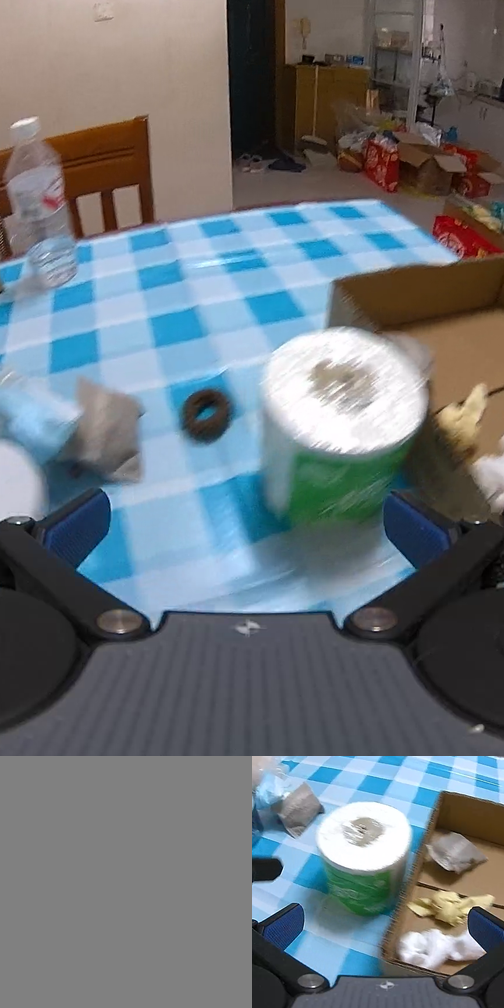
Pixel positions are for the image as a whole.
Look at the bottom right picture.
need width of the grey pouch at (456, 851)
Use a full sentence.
In reality, the grey pouch at (456, 851) is 2.3 inches wide.
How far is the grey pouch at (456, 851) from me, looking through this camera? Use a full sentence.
The grey pouch at (456, 851) has a depth from the camera of 12.7 inches.
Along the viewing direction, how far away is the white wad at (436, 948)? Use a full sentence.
The distance between the lens and the white wad at (436, 948) is 9.5 inches.
